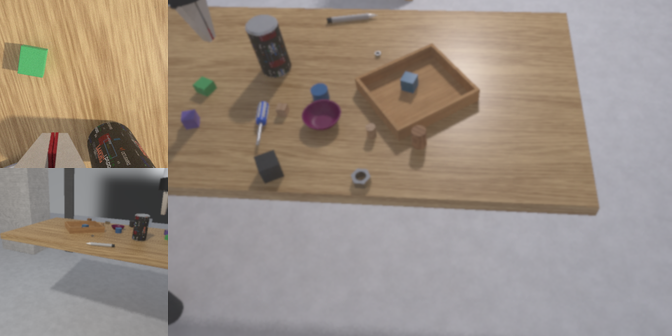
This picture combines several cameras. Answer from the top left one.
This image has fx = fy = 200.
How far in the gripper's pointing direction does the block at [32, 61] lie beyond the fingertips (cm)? about 10.0 cm
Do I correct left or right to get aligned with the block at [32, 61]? left
